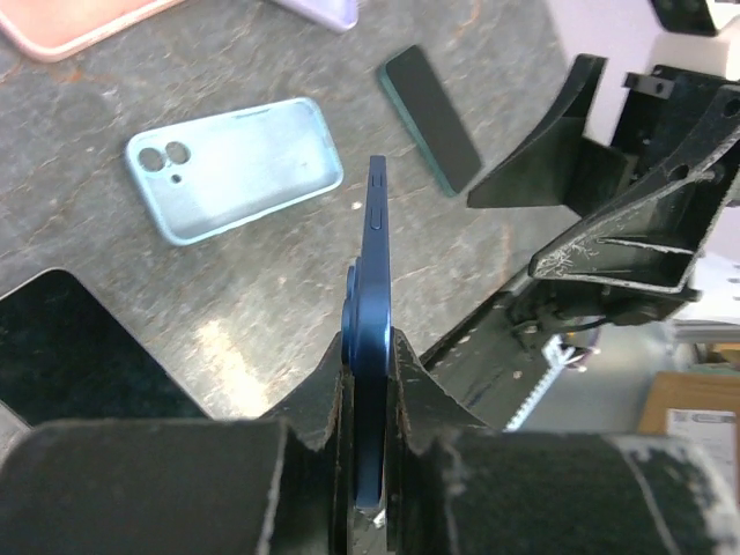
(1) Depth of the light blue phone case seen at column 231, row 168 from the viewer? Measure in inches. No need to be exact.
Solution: 13 in
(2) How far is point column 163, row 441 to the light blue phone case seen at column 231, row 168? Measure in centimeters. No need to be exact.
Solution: 32 cm
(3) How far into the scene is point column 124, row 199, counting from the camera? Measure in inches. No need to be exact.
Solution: 11 in
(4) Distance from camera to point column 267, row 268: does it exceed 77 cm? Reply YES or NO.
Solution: NO
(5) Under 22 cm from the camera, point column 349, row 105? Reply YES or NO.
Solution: NO
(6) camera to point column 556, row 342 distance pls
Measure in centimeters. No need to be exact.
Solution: 56 cm
